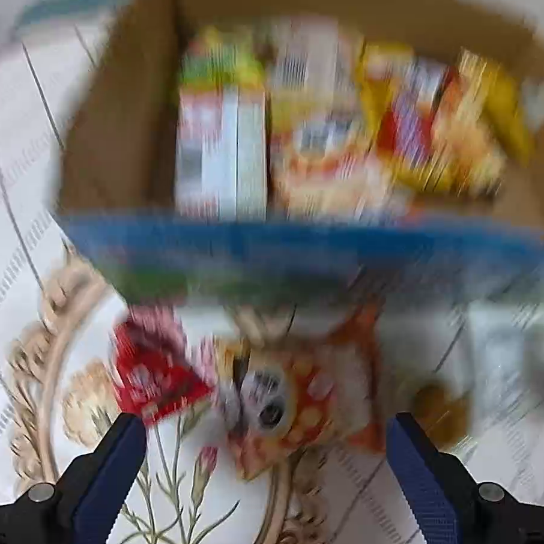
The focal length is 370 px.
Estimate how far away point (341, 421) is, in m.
0.18
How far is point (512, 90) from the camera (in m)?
0.22
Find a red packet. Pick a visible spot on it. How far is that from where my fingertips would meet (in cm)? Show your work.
Where the fingertips would meet: at (263, 411), depth ≈ 13.1 cm
Red packet: at (159, 384), depth ≈ 17.5 cm
Ahead = object depth - fingertip depth = 17.5 - 13.1 = 4.4 cm
Right of the fingertips ≈ -5.1 cm
Down from the fingertips ≈ -0.1 cm
Distance = √(ahead² + right² + down²) = √(4.4² + (-5.1)² + (-0.1)²) = 6.7 cm
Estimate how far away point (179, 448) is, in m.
0.17
